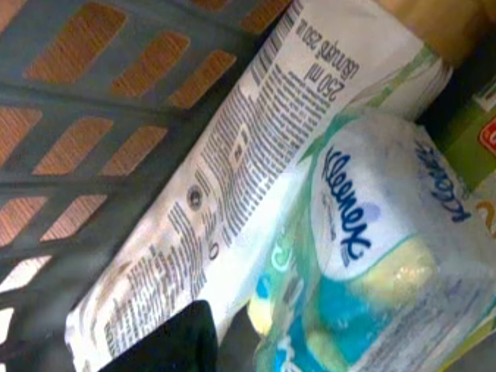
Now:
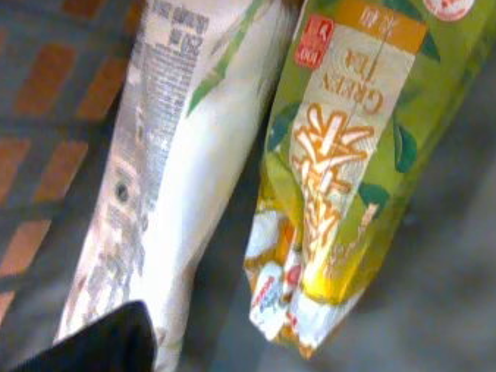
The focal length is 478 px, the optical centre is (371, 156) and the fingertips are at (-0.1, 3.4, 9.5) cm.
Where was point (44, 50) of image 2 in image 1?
[159, 37]
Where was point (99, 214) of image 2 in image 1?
[161, 205]
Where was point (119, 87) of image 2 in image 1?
[219, 80]
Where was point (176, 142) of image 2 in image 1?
[277, 185]
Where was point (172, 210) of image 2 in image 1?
[246, 253]
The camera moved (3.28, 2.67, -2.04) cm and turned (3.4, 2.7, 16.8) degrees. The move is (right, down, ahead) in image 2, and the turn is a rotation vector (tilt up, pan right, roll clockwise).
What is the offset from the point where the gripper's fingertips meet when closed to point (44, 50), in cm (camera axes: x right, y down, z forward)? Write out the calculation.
Same point in image 1: (159, 37)
Lens distortion: small
Without the rotation = (159, 37) rotated by (-3.4, -2.7, -16.8) degrees = (112, 134)
Disparity in y = 134 - 50 = 84 px
Pixels from centre = 134 - 156 = -22 px
Depth = (focal length * move down - pixels from centre * move ahead) / disparity = (478 * 2.67 - (-22) * (-2.04)) / 84 = (1276.26 - 44.88) / 84 = 1231.38 / 84 = 14.7 cm
Right of the camera: about -10.2 cm
Down from the camera: about -3.3 cm
From the fingertips = (right, down, depth) - fingertips = (-10.2, -3.3, 14.7) - (-0.1, 3.4, 9.5) = (-10.1, -6.7, 5.2) cm
If I closed now, would that point be between the fingertips? no
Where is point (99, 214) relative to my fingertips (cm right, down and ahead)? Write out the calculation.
Same point in image 1: (161, 205)
Lens distortion: small
Without the rotation = (161, 205) rotated by (-3.4, -2.7, -16.8) degrees = (160, 299)
Disparity in y = 299 - 214 = 85 px
Pixels from centre = 299 - 156 = 143 px
Depth = (focal length * move down - pixels from centre * move ahead) / disparity = (478 * 2.67 - 143 * (-2.04)) / 85 = (1276.26 - (-291.72)) / 85 = 1567.98 / 85 = 18.4 cm
Right of the camera: about -10.6 cm
Down from the camera: about 2.3 cm
From the fingertips = (right, down, depth) - fingertips = (-10.6, 2.3, 18.4) - (-0.1, 3.4, 9.5) = (-10.5, -1.1, 8.9) cm
If I closed now, would that point be between the fingertips? no
